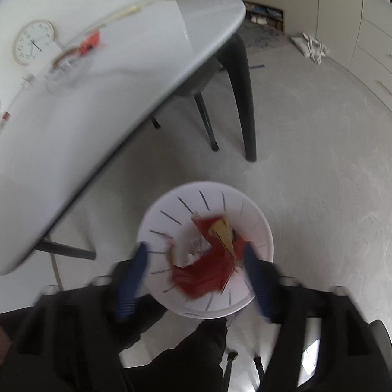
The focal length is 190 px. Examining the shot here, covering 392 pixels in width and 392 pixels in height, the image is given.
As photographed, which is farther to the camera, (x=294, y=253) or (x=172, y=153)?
(x=172, y=153)

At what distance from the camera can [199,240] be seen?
0.528 m

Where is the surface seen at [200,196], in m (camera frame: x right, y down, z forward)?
(0.010, 0.002, 0.395)

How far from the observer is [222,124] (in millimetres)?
1023

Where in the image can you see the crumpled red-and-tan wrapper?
[210, 265]

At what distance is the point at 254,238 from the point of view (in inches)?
15.70

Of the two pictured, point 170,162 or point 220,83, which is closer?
point 170,162

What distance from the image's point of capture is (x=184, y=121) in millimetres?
1093

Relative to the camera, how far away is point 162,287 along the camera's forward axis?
0.339 m

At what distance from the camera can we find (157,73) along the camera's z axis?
0.515ft

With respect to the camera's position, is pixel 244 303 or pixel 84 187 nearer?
pixel 84 187

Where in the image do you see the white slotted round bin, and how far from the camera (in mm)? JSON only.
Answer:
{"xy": [258, 211], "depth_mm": 304}

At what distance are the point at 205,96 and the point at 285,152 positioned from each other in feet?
2.117

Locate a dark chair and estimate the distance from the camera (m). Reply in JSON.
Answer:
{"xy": [201, 80], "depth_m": 0.600}

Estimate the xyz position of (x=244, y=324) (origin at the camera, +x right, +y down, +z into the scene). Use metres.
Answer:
(0.218, 0.580, 0.678)

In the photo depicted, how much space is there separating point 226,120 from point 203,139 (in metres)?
0.188

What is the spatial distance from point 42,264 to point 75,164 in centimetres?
150.0

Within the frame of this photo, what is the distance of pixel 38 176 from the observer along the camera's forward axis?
16.2 centimetres

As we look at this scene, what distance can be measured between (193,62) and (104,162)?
129mm

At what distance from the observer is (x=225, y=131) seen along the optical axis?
1.002m
